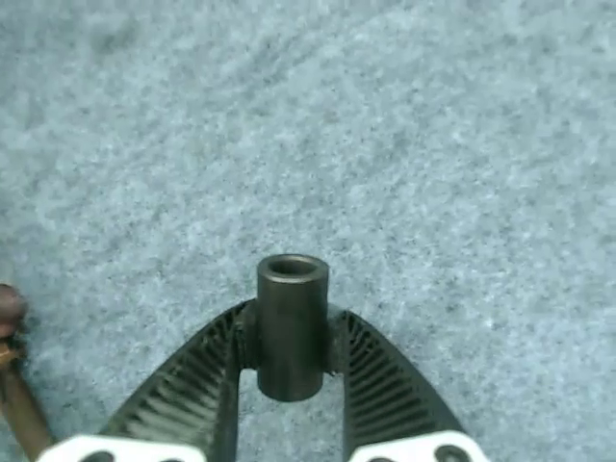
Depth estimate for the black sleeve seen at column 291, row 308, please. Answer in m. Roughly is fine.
0.10
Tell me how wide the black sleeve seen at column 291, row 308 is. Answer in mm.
19
